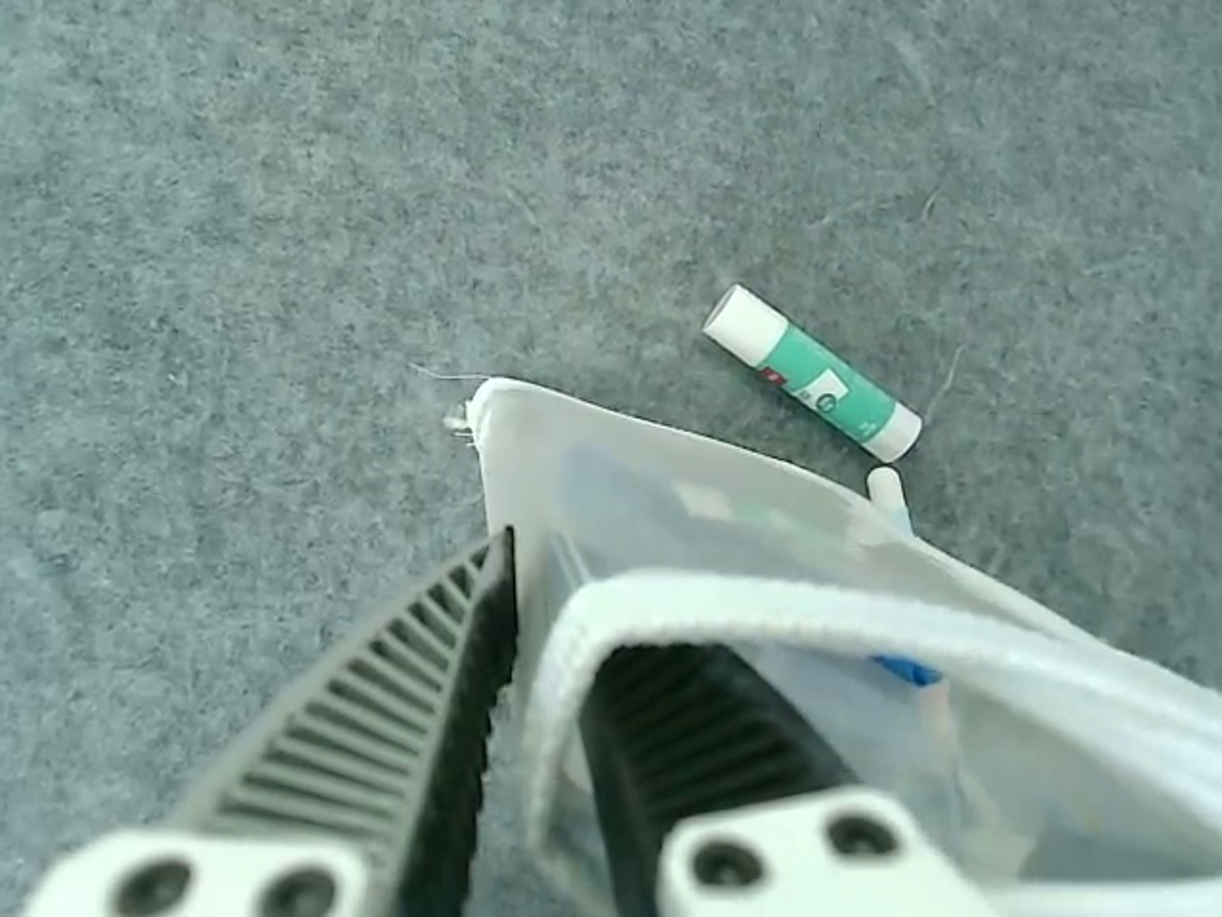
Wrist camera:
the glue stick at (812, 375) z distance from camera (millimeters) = 272
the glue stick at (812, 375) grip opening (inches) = 0.7
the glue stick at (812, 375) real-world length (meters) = 0.081
